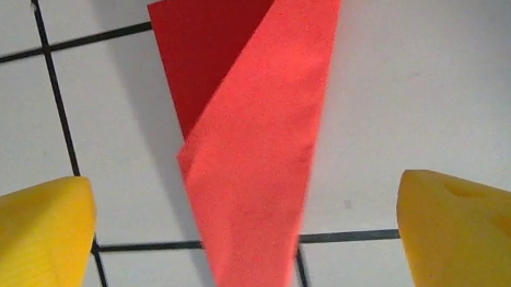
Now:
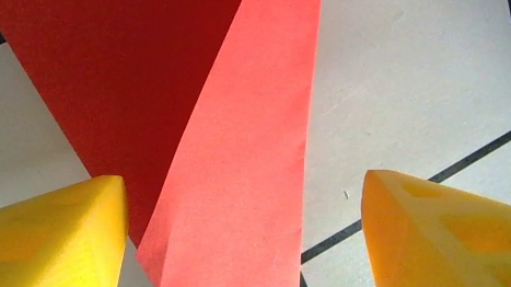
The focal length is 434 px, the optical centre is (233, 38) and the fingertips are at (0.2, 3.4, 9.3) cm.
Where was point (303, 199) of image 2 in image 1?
[306, 191]
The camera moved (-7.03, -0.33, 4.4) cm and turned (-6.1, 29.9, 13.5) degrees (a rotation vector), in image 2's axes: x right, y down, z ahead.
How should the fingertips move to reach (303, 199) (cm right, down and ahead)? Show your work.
Same point in image 1: (306, 191)
Lens distortion: small
Corrected for the turn = (306, 191) rotated by (6.1, -29.9, -13.5) degrees = (105, 150)
Shift in x = 105 - 303 = -198 px
Pixels from centre = 105 - 233 = -128 px
Depth = (focal length * move right - pixels from centre * move ahead) / shift = (434 * (-7.03) - (-128) * 4.4) / (-198) = (-3051.02 - (-563.2)) / (-198) = -2487.82 / (-198) = 12.6 cm
Right of the camera = (x - centre x) * depth / focal length = (303 - 233) * 12.6 / 434 = 2.0 cm
Down from the camera = (y - centre y) * depth / focal length = (199 - 38) * 12.6 / 434 = 4.7 cm
From the fingertips = (right, down, depth) - fingertips = (2.0, 4.7, 12.6) - (0.2, 3.4, 9.3) = (1.8, 1.3, 3.3) cm
Would the fingertips close on that exact spot? no
